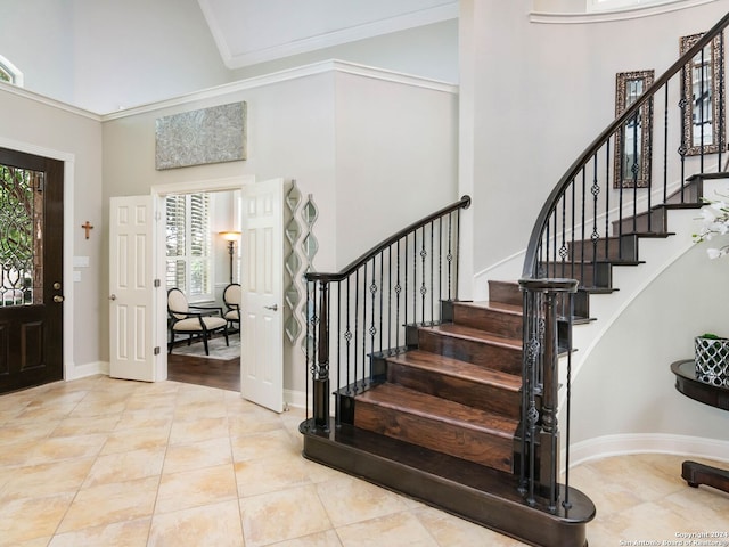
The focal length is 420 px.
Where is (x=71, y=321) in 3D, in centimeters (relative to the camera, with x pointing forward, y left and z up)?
(463, 321, -53)

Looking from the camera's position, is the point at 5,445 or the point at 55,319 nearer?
the point at 5,445

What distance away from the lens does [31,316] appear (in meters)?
4.29

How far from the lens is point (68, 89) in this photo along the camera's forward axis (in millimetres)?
5289

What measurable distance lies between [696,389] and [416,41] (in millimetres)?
4890

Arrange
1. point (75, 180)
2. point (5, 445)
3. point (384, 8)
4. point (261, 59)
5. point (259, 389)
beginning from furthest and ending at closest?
point (261, 59), point (384, 8), point (75, 180), point (259, 389), point (5, 445)

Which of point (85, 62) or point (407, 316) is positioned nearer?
point (407, 316)

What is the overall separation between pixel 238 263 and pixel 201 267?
72 centimetres

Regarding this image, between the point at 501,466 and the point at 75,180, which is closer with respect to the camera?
the point at 501,466

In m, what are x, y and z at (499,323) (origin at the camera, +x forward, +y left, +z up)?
(3.17, -1.01, -0.37)

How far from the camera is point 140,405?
386 centimetres

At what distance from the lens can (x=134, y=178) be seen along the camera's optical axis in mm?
4730

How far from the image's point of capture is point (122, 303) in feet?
15.3

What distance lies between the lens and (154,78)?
5969 millimetres

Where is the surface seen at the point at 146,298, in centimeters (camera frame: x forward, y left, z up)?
(454, 234, -26)

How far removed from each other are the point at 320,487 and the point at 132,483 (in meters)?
1.11

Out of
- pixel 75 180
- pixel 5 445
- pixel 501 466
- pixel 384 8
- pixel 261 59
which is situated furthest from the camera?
pixel 261 59

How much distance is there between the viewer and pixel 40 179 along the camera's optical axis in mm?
4383

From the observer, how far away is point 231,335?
746 centimetres

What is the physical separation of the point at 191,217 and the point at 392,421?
5.58 meters

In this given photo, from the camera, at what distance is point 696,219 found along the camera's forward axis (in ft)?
8.79

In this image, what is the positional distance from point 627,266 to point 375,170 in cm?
212

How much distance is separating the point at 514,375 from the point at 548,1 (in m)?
4.03
